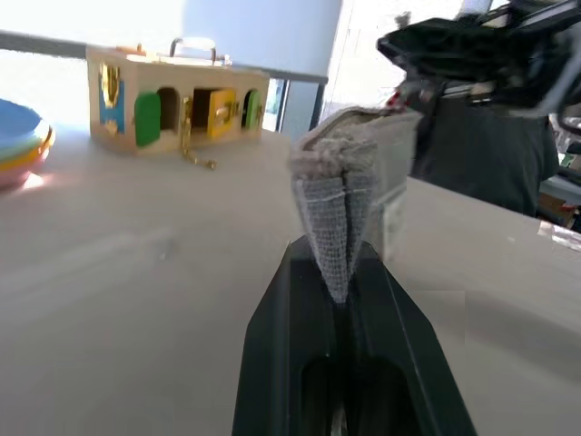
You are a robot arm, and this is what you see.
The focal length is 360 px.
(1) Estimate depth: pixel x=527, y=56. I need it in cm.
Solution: Close to 19.5 cm.
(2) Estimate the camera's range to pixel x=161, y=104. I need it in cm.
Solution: Roughly 53.7 cm.
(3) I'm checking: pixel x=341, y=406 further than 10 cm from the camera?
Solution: No.
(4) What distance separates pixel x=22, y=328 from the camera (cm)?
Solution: Its depth is about 20.7 cm.
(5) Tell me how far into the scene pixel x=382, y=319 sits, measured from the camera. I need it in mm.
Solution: Pixel x=382, y=319 sits about 61 mm away.
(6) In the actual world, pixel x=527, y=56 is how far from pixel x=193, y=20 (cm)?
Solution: roughly 89.0 cm
